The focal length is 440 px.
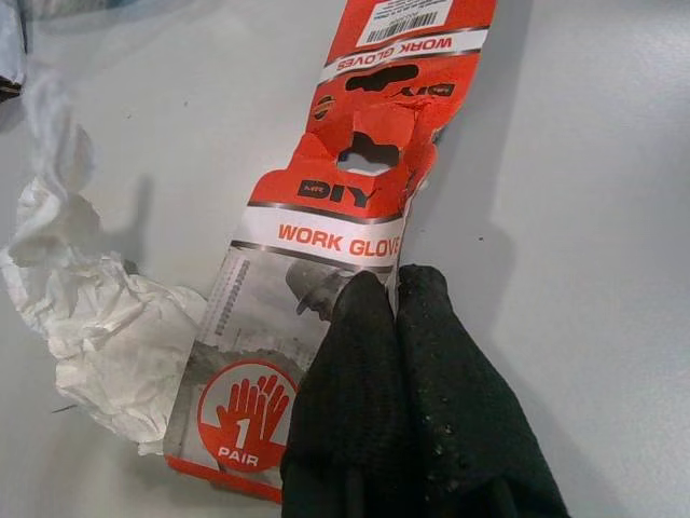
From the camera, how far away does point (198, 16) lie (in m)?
0.17

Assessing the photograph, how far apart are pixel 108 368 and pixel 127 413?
0.01 metres

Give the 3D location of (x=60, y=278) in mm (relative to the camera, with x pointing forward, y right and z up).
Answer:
(110, -74, -5)

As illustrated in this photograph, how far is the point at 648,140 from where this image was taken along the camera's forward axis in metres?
0.10

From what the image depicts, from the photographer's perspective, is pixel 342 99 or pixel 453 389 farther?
pixel 342 99

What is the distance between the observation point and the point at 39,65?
20.2 centimetres

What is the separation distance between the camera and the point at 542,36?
0.11m

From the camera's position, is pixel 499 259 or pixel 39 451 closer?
pixel 499 259

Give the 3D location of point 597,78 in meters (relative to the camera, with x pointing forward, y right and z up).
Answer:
(0.105, 0.060, 0.044)

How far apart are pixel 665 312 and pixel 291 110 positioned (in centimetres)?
11.1

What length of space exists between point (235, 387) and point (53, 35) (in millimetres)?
204

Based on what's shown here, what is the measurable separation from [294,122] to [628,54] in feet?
0.29

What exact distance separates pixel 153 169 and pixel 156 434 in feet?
0.29

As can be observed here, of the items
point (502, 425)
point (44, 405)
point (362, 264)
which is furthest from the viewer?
point (44, 405)

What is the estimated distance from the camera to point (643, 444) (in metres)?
0.08

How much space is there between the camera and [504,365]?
0.300 feet

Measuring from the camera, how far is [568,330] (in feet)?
0.30

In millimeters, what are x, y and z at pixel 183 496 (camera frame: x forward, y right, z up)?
(105, -41, -58)

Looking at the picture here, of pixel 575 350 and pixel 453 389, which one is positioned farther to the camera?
pixel 575 350

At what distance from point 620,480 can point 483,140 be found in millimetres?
78

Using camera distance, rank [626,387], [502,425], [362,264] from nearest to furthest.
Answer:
1. [502,425]
2. [626,387]
3. [362,264]

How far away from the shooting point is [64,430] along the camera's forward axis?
12.8 centimetres

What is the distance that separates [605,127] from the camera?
0.10m
